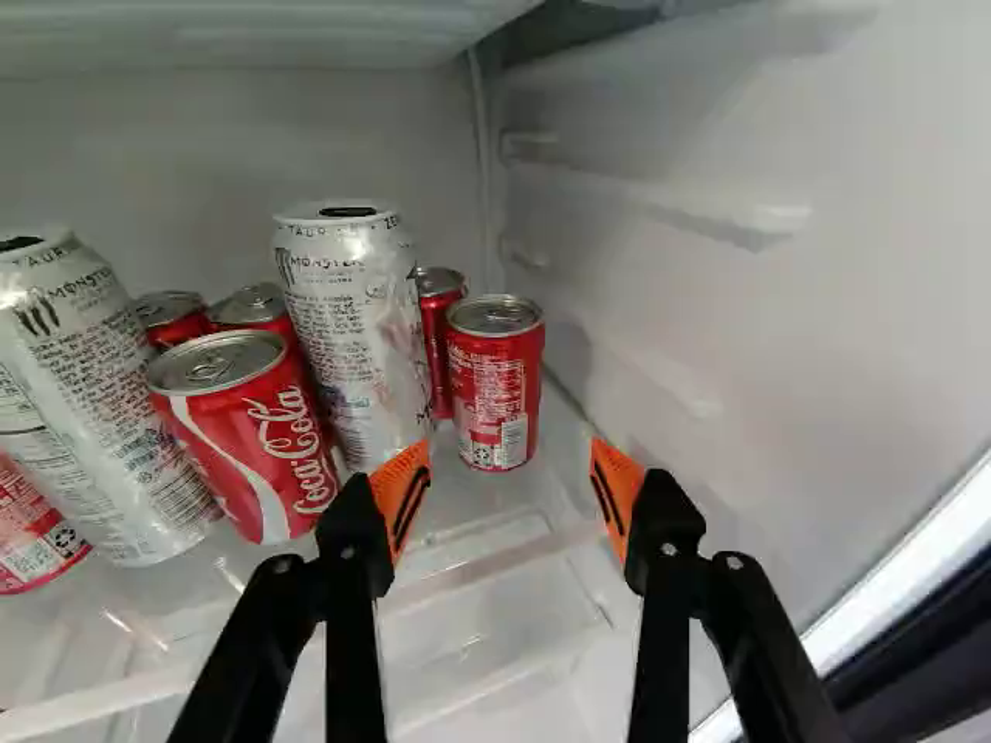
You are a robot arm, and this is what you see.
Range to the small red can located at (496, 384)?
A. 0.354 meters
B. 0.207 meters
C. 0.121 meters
B. 0.207 meters

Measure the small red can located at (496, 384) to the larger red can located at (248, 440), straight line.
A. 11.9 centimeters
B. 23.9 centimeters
A. 11.9 centimeters

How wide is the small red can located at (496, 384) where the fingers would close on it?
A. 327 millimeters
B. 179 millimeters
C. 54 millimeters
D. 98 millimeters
C. 54 millimeters

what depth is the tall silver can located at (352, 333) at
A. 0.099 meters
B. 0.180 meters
B. 0.180 meters

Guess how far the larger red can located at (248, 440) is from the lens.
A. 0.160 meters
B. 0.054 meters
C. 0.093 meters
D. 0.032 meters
A. 0.160 meters

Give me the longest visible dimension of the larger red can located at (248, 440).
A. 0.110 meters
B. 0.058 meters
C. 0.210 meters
A. 0.110 meters

